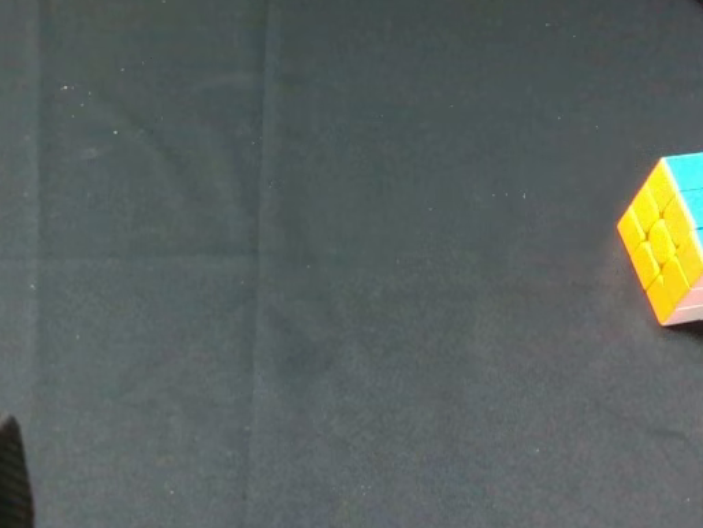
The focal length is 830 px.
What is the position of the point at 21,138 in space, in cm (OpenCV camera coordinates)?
(-16.9, -6.4, 42.4)

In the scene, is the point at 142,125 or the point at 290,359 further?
the point at 142,125

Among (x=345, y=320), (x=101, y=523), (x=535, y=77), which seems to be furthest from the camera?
(x=535, y=77)

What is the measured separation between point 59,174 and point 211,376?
0.135 metres

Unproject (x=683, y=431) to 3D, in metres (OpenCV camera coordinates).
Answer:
(0.143, 0.072, 0.369)

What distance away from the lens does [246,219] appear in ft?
1.338

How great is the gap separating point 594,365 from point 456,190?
109mm

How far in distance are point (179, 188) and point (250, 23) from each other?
118 millimetres

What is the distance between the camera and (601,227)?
0.418 metres

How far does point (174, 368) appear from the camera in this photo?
36.8 cm

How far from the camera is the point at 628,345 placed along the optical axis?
1.270ft

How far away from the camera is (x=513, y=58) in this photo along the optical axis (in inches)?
18.54

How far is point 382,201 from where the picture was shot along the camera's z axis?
418 mm

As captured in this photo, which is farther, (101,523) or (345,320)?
(345,320)

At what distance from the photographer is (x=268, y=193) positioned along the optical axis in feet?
1.366

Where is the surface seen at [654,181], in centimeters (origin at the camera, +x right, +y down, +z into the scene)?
(13.6, -3.7, 38.0)

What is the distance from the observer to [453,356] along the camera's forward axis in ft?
1.244

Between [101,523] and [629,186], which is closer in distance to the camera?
[101,523]

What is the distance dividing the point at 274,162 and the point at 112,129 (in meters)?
0.086

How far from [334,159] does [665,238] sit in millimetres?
163

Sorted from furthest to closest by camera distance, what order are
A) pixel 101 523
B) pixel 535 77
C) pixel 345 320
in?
pixel 535 77 > pixel 345 320 > pixel 101 523

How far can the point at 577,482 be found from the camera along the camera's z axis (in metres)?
0.355

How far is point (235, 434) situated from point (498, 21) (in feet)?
0.928
